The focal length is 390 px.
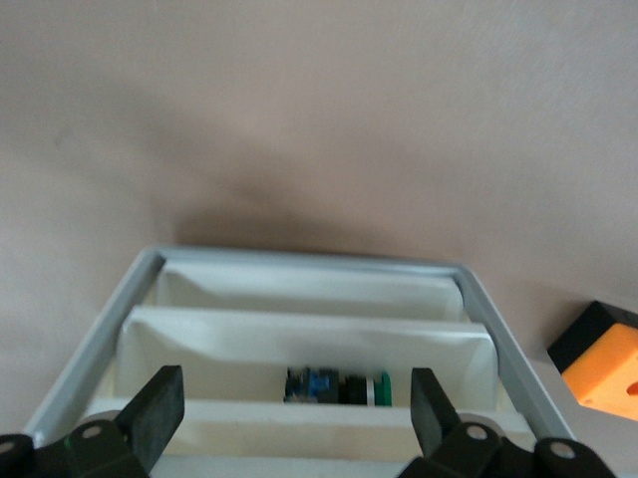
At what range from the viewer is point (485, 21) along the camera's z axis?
0.249 metres

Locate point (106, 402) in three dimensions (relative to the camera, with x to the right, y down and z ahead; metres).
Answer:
(-0.118, 0.088, 0.210)

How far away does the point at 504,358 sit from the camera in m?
0.261

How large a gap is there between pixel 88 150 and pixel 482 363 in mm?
336

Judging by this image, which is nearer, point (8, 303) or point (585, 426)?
point (8, 303)

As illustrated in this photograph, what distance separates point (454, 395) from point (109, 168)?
0.327 metres

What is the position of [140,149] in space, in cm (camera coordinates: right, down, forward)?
(-14.0, -7.2, 29.6)

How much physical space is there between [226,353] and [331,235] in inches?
5.04

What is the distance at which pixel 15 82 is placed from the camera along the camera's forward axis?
272 millimetres

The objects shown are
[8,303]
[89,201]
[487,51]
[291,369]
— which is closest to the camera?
[487,51]

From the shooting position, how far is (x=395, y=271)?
13.25 inches

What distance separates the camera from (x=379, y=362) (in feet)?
0.945

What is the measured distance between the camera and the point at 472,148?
29.4cm

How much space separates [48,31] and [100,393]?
23.7 cm

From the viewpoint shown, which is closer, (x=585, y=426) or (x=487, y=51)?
(x=487, y=51)

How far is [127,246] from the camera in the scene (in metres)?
0.342

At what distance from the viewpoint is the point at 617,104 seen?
275mm
